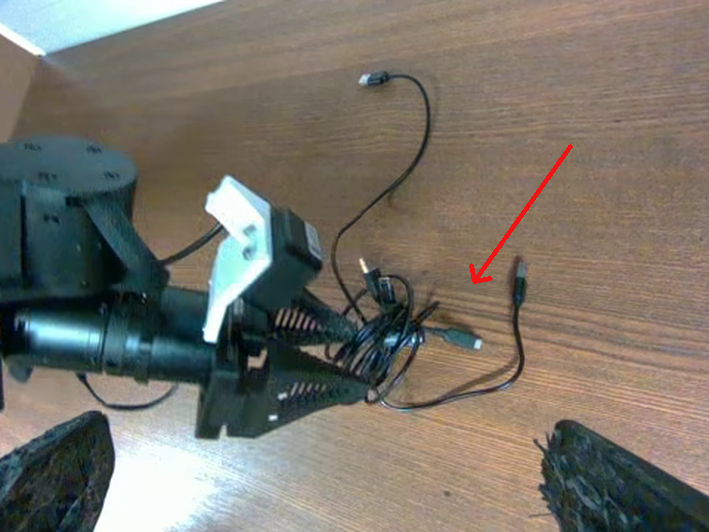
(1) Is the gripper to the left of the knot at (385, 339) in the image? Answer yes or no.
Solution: Yes
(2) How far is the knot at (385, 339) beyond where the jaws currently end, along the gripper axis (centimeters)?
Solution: 24.9 centimeters
